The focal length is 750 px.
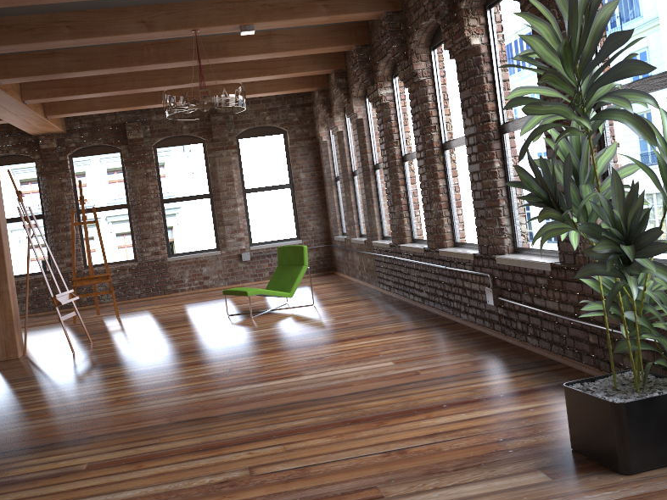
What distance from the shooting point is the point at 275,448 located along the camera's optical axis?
162 inches

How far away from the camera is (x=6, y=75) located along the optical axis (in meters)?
8.24

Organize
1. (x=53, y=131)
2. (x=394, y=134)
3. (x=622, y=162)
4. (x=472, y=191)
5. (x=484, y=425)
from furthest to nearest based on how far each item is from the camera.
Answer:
(x=53, y=131) > (x=394, y=134) > (x=472, y=191) > (x=622, y=162) > (x=484, y=425)

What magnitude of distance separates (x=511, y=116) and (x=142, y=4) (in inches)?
143

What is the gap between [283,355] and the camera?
6674mm

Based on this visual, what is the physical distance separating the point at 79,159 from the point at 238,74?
4.52 metres

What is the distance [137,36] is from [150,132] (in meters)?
6.19

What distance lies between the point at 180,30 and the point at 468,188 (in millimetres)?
3136

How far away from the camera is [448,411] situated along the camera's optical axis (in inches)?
173

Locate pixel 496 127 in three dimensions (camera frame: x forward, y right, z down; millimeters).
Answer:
(6063, 1310, -990)

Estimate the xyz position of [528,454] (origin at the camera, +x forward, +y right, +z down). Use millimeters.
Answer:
(3559, 907, 954)

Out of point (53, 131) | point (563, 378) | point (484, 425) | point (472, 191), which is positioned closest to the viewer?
point (484, 425)

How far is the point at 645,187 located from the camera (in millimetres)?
4272

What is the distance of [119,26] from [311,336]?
351cm

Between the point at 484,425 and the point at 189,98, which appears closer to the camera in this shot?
the point at 484,425

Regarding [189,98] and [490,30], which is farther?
[189,98]

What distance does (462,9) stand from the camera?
19.6 ft

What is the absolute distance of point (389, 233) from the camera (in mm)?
10117

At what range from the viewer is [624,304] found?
11.3 feet

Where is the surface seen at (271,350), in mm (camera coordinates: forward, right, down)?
(6981, -570, 929)

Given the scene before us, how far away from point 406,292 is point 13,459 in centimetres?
538

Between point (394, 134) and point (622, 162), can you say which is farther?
point (394, 134)

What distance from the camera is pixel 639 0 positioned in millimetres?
4104
